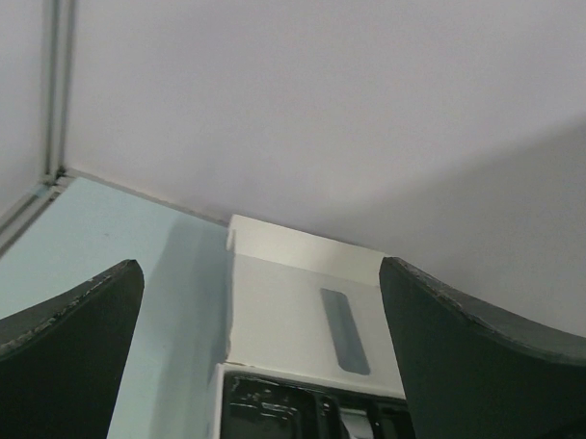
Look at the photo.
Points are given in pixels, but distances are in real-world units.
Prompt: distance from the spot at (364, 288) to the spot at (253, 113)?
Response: around 32.6 centimetres

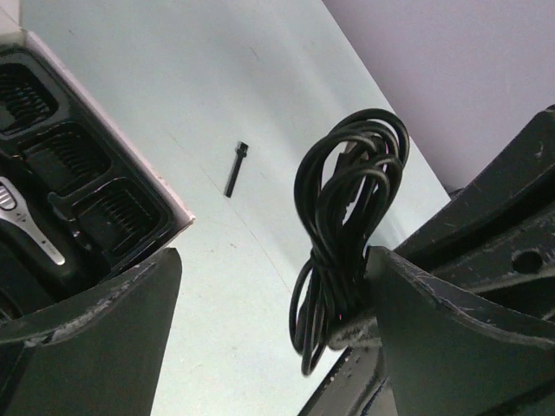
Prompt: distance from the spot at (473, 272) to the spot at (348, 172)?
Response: around 6.2 centimetres

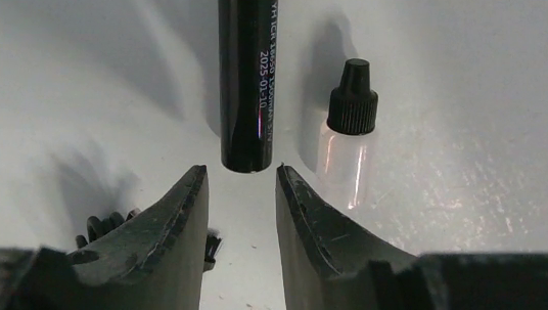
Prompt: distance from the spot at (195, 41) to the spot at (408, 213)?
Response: around 11.4 centimetres

